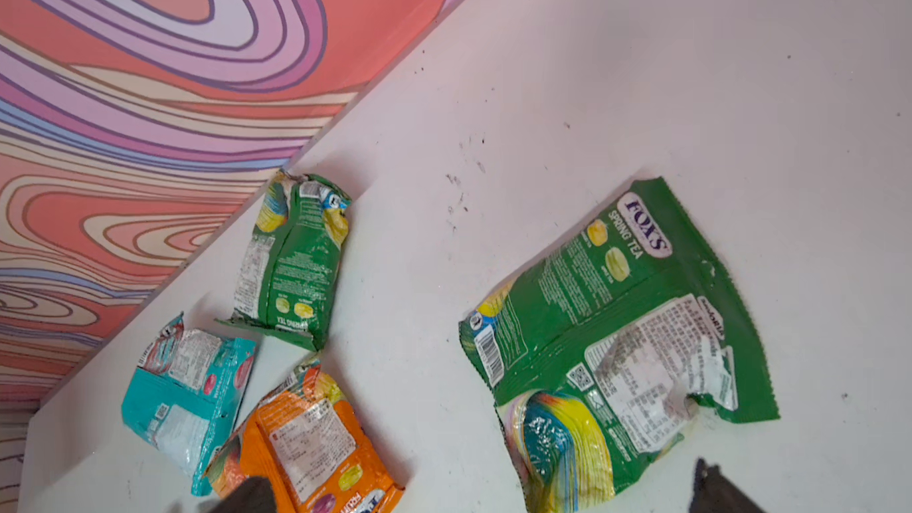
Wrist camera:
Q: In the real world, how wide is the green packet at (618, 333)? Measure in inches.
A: 6 inches
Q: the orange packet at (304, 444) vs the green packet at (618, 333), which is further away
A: The orange packet
